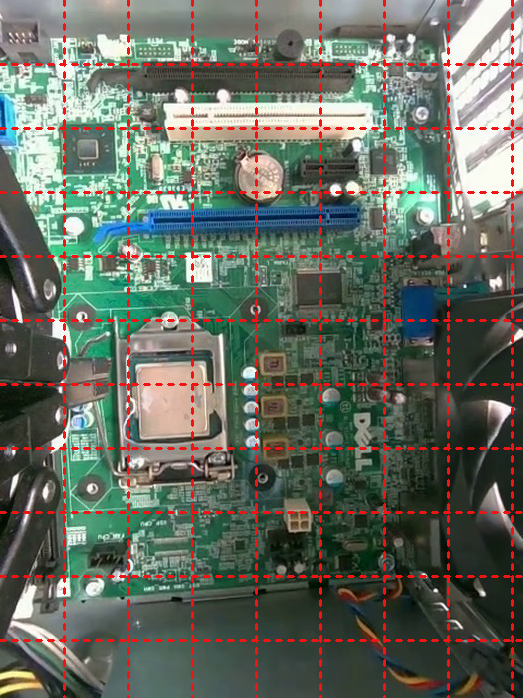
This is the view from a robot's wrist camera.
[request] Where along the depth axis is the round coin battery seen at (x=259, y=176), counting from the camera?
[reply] About 18 cm
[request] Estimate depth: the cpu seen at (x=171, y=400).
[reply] About 18 cm
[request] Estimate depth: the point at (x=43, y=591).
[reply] About 18 cm
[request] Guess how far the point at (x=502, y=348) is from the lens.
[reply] About 13 cm
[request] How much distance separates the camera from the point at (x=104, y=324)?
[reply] About 19 cm
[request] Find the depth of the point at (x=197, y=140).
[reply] About 19 cm
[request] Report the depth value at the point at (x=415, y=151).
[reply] About 20 cm
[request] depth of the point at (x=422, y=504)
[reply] About 19 cm
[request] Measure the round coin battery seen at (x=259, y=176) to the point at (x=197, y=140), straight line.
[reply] About 3 cm
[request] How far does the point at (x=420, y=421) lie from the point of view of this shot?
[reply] About 20 cm
